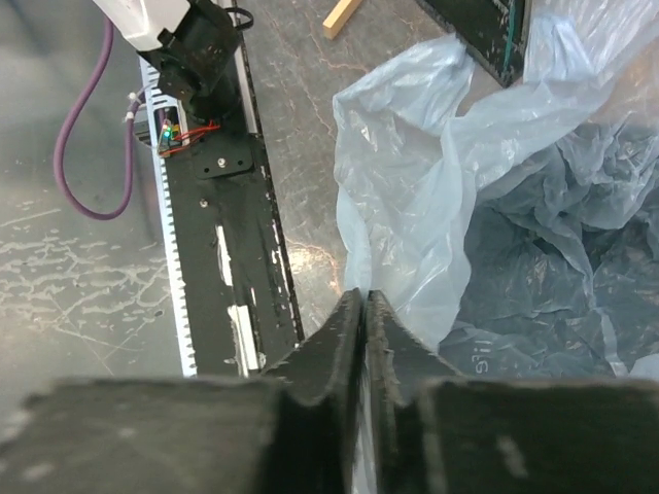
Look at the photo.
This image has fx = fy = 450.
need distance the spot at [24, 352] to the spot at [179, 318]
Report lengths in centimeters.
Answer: 16.9 cm
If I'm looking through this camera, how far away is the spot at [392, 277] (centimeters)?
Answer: 16.7 cm
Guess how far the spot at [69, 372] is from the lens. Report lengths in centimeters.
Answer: 49.7 cm
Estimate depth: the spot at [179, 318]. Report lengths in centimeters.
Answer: 50.2 cm
